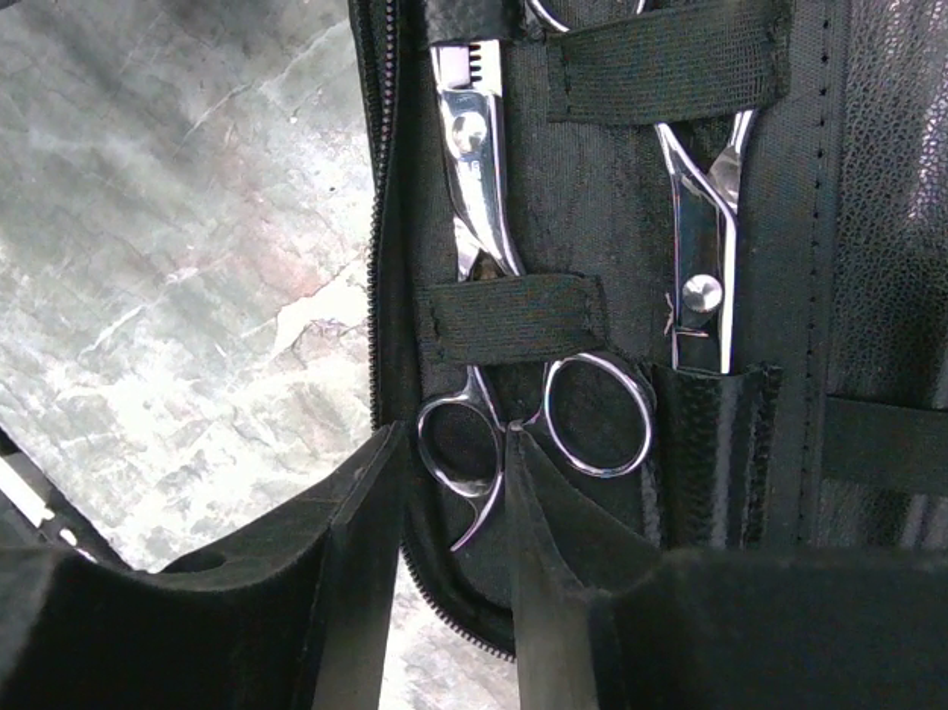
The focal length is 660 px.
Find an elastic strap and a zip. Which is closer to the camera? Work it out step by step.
Elastic strap: pixel (674, 64), depth ≈ 11.4 cm
Zip: pixel (384, 79), depth ≈ 13.8 cm
Compare the depths: 11.4 < 13.8
Closer: elastic strap
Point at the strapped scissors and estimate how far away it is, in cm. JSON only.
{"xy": [464, 64], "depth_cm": 13.0}
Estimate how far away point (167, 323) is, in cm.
18.1
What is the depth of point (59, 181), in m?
0.177
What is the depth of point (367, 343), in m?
0.165
